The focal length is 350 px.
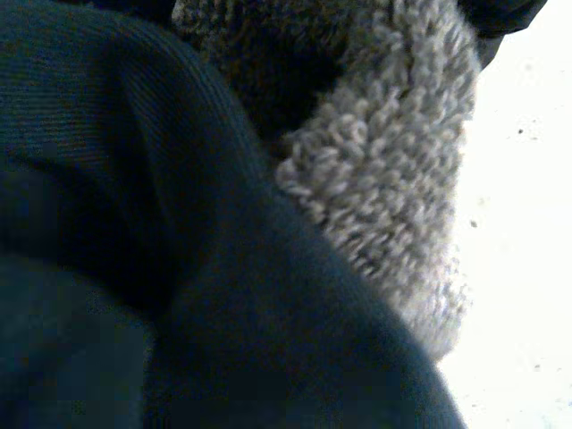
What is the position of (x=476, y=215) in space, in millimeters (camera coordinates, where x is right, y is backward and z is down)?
(256, -462, 6)

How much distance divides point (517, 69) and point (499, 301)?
316mm

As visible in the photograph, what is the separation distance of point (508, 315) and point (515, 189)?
0.163m

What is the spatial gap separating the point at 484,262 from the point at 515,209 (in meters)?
0.081

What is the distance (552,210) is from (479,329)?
0.602 feet

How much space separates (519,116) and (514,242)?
0.171 metres

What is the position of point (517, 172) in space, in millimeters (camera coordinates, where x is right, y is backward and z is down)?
(313, -465, -52)

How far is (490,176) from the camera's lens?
0.466m

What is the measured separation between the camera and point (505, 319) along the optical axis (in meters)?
0.447

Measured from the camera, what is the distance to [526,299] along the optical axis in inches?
17.62

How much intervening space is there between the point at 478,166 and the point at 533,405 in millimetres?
307

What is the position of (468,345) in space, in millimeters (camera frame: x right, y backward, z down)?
(238, -447, 171)

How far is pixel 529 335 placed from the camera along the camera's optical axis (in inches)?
17.44

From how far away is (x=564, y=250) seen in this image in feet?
1.479

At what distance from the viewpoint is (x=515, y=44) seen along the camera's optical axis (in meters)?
0.482

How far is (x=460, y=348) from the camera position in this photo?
1.465 feet

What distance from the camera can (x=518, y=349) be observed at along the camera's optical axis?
442 millimetres

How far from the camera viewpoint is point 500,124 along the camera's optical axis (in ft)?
1.551
